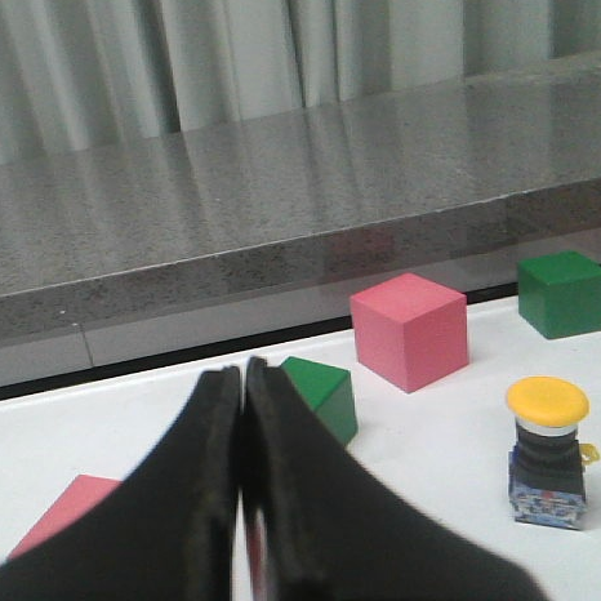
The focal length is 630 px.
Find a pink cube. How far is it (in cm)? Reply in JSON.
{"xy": [408, 317], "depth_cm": 45.0}
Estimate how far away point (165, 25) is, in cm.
106.0
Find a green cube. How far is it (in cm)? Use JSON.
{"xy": [562, 285], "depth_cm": 48.3}
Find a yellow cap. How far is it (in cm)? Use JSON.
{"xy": [547, 401], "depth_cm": 32.2}
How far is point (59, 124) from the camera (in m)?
1.106
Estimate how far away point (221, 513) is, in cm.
7.6
